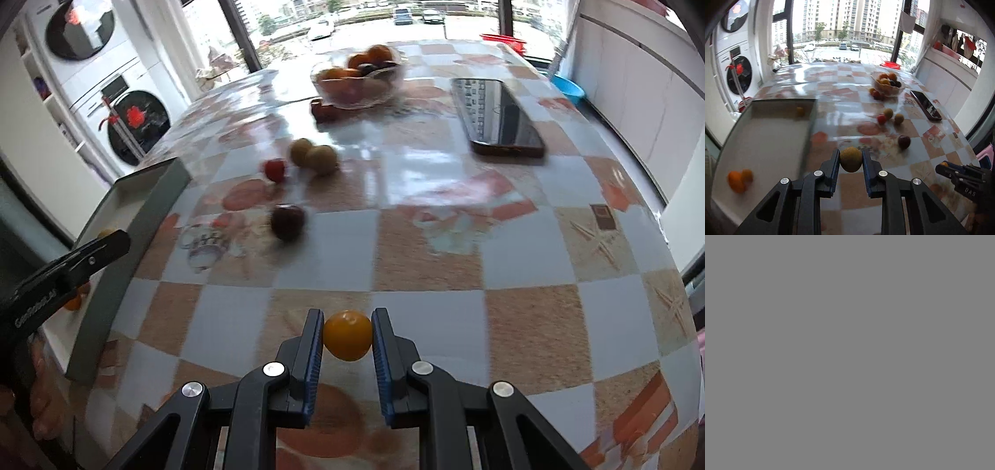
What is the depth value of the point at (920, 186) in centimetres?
Somewhere near 5.7 cm.
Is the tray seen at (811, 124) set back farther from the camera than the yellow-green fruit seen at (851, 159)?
yes
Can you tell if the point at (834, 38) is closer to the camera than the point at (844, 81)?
no
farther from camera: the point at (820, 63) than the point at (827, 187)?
yes
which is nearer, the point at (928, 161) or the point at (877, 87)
The nearer one is the point at (928, 161).
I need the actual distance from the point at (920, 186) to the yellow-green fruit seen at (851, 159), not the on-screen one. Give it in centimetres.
Roughly 6.8 cm in a straight line.
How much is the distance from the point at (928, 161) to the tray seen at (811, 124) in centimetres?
It's about 24.9 cm.
